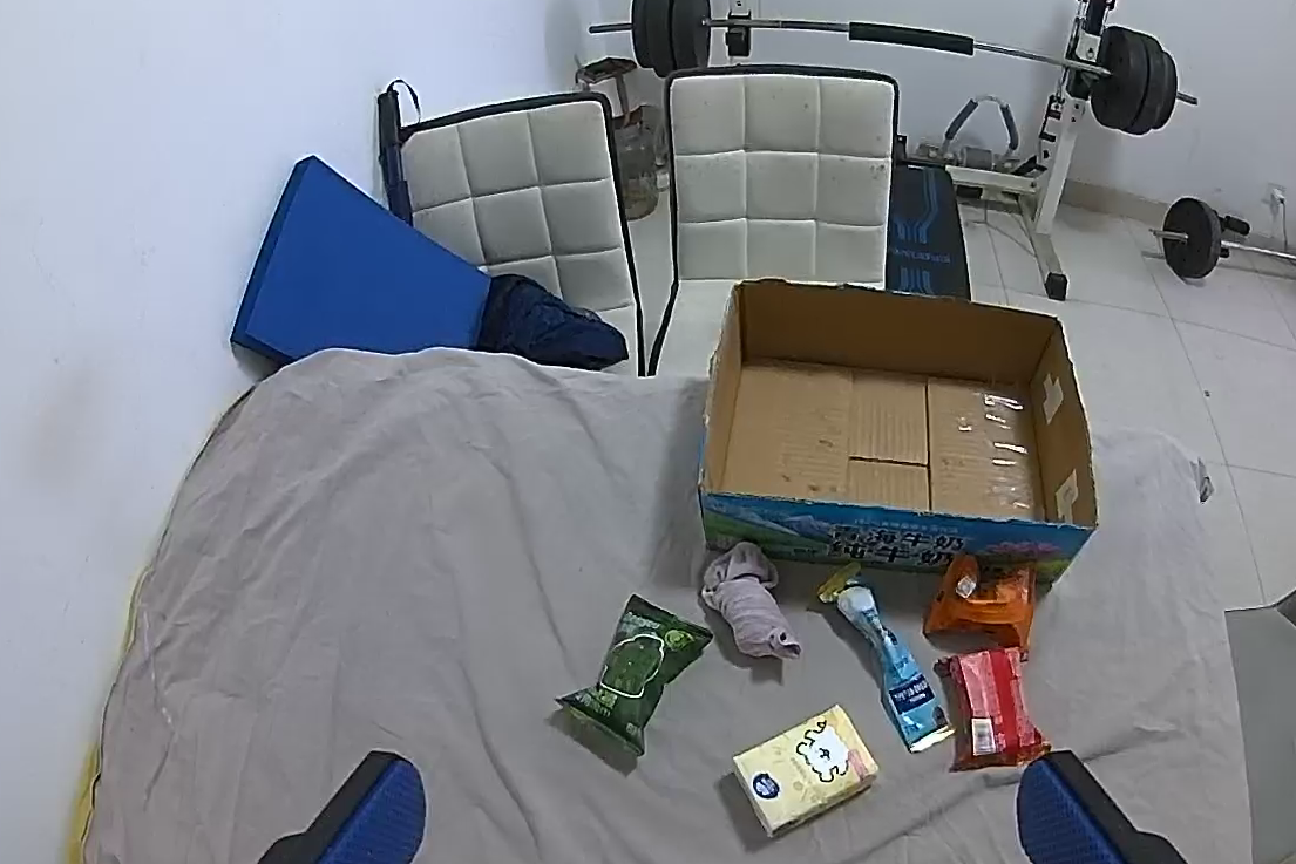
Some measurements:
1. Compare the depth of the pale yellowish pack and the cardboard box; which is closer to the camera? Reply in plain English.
The pale yellowish pack is closest.
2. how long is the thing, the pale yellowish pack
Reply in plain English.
I make the pale yellowish pack about 0.091 m.
